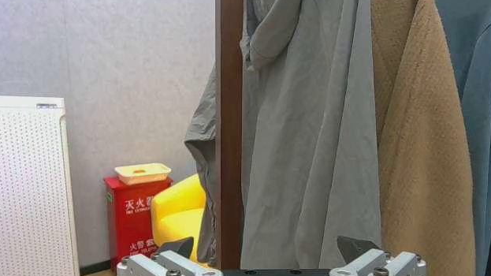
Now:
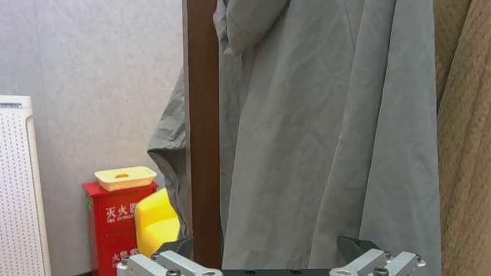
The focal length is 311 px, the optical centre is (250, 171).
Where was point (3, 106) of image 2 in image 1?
[41, 107]
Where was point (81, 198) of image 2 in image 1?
[102, 191]
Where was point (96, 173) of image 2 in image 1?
[116, 169]
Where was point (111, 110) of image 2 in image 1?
[130, 111]
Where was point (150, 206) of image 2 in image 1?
[165, 199]
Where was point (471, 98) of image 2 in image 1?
[404, 104]
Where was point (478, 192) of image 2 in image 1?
[408, 162]
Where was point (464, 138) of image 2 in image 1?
[400, 129]
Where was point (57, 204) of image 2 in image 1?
[80, 197]
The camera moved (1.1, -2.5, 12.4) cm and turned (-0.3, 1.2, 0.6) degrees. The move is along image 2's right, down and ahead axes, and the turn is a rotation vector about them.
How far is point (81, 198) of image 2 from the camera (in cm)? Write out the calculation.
Match in image 1: (102, 191)
Lens distortion: small
Without the rotation = (102, 191) rotated by (0.3, -1.2, -0.6) degrees = (94, 191)
Shift in x = 94 - 81 = 13 px
Pixels from centre = 94 - 250 = -156 px
Depth = (focal length · move right - pixels from centre · move ahead) / shift = (311 · 1.1 - (-156) · 12.4) / 13 = (342.1 - (-1934.4)) / 13 = 2276.5 / 13 = 175.1 cm
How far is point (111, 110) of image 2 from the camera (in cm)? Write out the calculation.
Match in image 1: (130, 111)
Lens distortion: small
Without the rotation = (130, 111) rotated by (0.3, -1.2, -0.6) degrees = (122, 110)
Shift in x = 122 - 111 = 11 px
Pixels from centre = 122 - 250 = -128 px
Depth = (focal length · move right - pixels from centre · move ahead) / shift = (311 · 1.1 - (-128) · 12.4) / 11 = (342.1 - (-1587.2)) / 11 = 1929.3 / 11 = 175.4 cm
